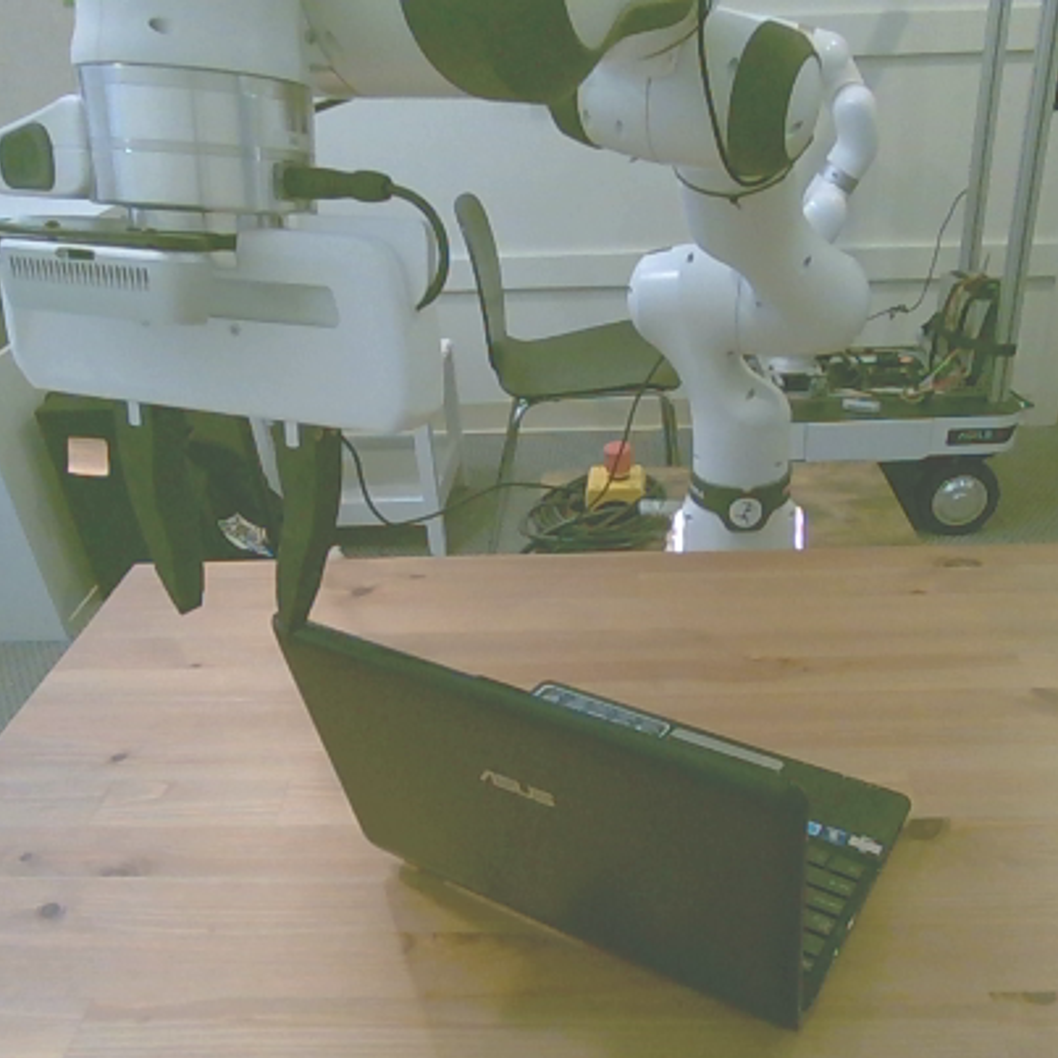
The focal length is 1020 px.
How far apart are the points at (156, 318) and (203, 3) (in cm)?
11.9
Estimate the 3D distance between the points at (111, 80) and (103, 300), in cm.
9.3
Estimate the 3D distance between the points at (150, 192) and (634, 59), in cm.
46.4
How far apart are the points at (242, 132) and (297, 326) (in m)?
0.069
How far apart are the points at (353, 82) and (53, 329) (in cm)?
16.7
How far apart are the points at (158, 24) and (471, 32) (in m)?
0.111
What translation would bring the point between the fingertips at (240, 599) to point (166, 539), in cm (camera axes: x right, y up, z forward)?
-3.1, 2.7, -0.8
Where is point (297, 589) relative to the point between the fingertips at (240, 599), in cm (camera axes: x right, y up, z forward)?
3.5, 0.4, -2.8
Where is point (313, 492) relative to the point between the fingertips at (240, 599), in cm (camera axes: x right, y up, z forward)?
4.7, 4.4, -4.5
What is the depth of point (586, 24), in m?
0.406
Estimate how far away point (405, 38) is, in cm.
40.6
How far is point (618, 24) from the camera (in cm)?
45.3
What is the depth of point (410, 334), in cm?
39.1
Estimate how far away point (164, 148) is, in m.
0.367
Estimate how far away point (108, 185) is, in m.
0.378
